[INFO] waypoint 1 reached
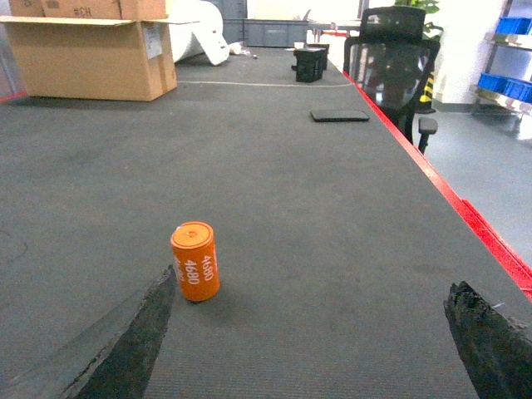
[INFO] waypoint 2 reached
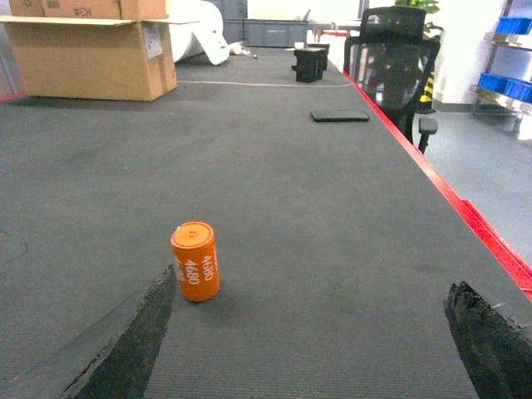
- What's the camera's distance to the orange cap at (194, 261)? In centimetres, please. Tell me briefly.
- About 34.2 cm.
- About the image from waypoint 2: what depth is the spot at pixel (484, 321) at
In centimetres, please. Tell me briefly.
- Roughly 8.4 cm.
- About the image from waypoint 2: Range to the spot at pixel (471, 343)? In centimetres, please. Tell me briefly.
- 8.8 cm or so.
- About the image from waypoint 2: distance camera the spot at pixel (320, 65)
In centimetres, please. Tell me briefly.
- It's about 152.2 cm away.
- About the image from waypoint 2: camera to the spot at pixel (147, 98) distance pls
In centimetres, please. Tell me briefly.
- Roughly 113.3 cm.
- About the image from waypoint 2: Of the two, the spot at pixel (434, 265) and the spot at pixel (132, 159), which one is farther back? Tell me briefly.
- the spot at pixel (132, 159)
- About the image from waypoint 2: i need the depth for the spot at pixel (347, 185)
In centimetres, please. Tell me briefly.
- 64.1 cm or so.
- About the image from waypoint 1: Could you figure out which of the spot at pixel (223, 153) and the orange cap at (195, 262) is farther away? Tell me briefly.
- The spot at pixel (223, 153) is deeper.
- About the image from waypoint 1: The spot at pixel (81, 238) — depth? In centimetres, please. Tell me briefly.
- Somewhere near 47.3 cm.
